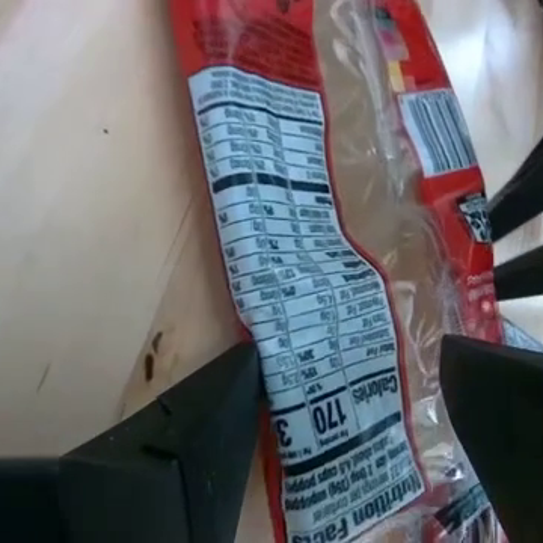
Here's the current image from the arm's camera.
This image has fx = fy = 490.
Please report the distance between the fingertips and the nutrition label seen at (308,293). Close to 1.8 cm.
